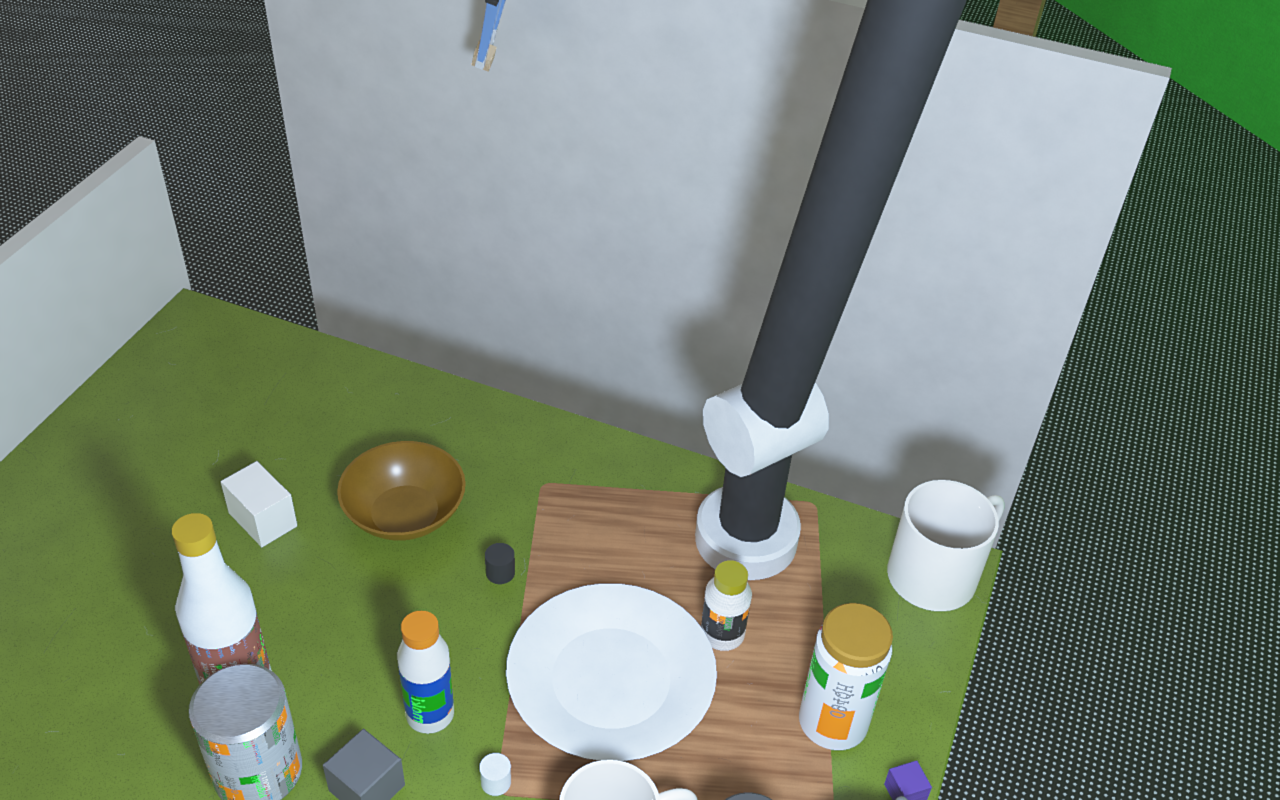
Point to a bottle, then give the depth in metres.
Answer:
(214, 603), 1.041 metres

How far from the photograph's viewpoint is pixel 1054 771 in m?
2.091

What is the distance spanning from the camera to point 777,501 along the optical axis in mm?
1246

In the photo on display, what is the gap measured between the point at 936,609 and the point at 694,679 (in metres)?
0.257

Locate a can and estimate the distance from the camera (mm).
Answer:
[246,733], 1018 mm

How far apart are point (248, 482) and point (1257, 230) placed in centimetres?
270.8

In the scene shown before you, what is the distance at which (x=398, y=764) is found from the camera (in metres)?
1.083

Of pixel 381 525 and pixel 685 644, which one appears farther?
pixel 381 525

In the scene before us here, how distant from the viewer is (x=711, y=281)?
1.598m

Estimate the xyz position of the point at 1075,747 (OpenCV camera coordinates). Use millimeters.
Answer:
(704, 562, 2124)

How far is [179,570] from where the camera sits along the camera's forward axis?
49.76 inches

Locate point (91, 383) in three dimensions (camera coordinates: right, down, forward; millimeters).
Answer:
(-602, -18, 1440)

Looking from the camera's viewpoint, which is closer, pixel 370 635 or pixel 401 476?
pixel 370 635

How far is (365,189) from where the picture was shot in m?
1.720

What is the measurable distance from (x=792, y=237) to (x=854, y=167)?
0.107 m

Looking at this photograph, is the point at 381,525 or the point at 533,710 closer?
the point at 533,710

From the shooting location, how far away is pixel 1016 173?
4.428 feet

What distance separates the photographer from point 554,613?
1.228 meters

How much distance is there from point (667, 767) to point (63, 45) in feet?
10.268
